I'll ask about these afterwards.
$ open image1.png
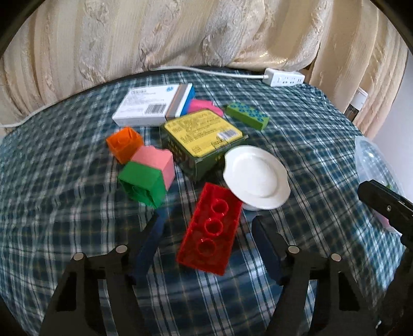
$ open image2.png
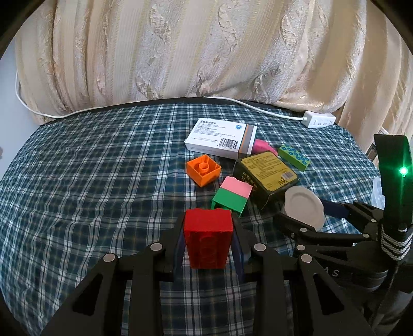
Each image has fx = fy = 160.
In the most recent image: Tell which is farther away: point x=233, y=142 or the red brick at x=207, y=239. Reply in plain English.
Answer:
I think point x=233, y=142.
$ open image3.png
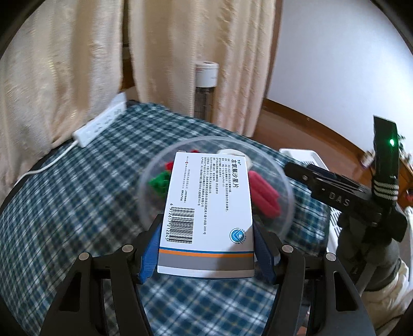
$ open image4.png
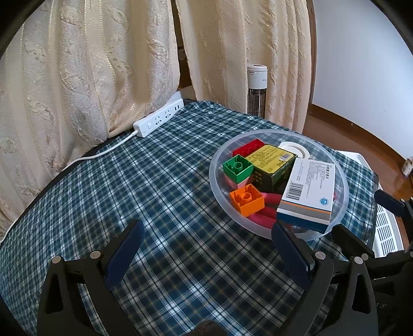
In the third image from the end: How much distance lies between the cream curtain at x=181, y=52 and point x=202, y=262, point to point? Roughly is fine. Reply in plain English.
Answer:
Roughly 436 mm in a straight line.
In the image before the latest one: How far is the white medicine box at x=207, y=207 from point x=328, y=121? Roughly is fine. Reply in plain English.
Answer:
roughly 2713 mm
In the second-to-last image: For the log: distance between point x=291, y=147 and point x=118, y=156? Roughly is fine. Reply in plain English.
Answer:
Straight line: 1817 mm.
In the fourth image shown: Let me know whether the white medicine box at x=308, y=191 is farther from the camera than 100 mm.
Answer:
Yes.
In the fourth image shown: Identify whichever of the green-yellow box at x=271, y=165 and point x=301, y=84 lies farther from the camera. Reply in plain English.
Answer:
Point x=301, y=84 is deeper.
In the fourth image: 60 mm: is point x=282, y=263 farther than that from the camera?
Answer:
Yes.
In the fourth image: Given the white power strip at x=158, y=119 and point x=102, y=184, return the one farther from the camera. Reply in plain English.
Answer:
I'd go with the white power strip at x=158, y=119.
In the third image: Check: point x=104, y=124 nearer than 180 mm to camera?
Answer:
No.
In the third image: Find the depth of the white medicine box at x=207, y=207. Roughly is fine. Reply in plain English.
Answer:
Estimated at 111 mm.
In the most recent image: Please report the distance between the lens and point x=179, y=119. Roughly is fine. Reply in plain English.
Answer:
Its depth is about 449 mm.
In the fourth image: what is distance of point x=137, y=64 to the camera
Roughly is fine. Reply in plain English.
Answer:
I'd say 348 mm.
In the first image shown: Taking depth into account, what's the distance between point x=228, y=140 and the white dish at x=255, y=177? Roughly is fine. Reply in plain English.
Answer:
They're about 41 mm apart.
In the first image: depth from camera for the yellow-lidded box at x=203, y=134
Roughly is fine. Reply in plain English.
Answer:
144 mm or so.
